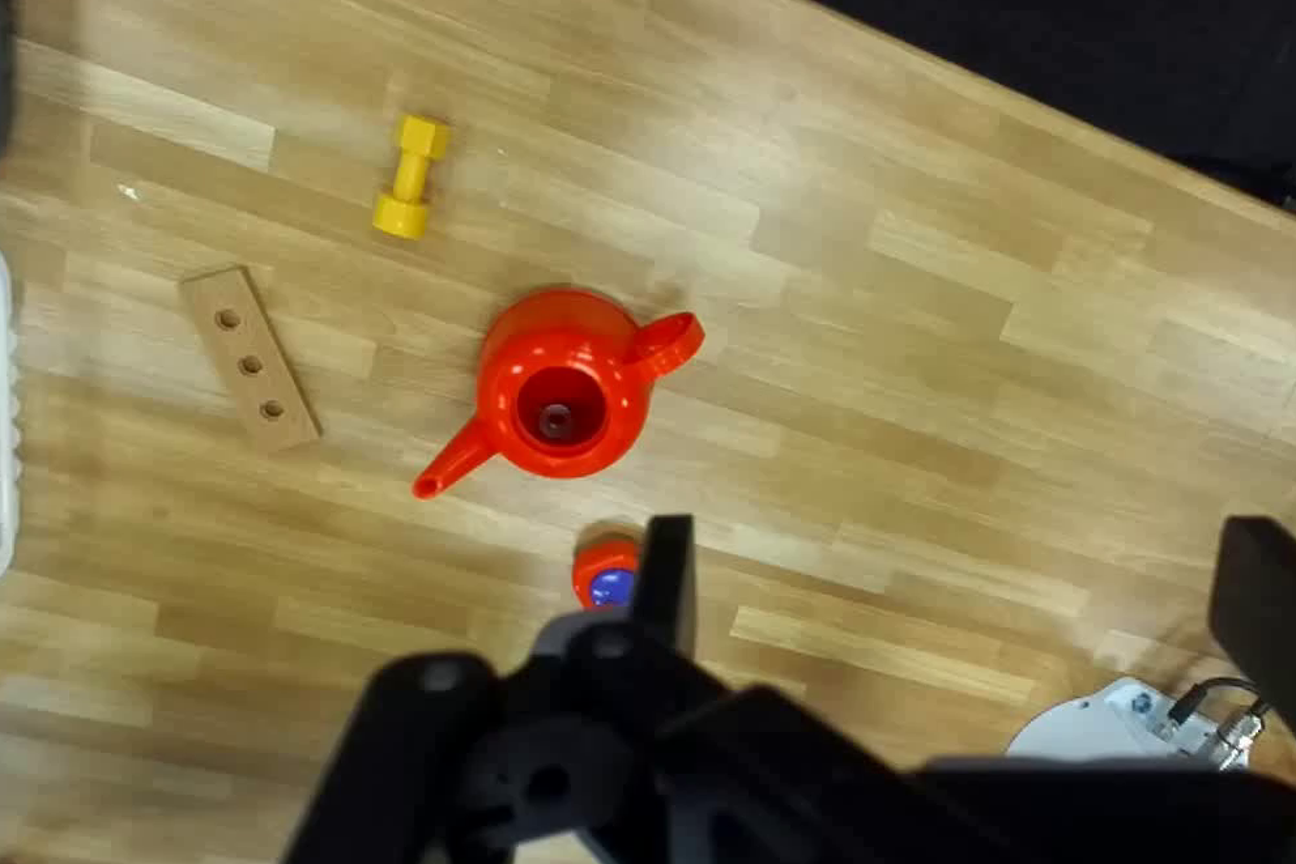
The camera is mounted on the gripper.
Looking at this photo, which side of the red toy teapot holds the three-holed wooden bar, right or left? Left
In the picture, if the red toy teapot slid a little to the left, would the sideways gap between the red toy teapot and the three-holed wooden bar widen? No
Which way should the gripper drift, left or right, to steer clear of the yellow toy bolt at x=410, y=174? Right
